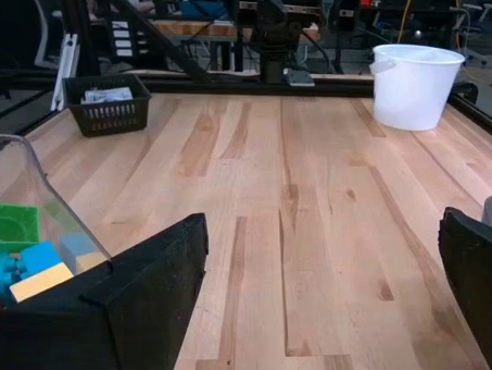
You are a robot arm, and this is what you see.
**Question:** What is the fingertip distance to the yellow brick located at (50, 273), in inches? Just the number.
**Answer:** 8.9

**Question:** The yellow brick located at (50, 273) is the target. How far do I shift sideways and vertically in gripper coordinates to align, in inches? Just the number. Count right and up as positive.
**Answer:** -7.0, -3.7

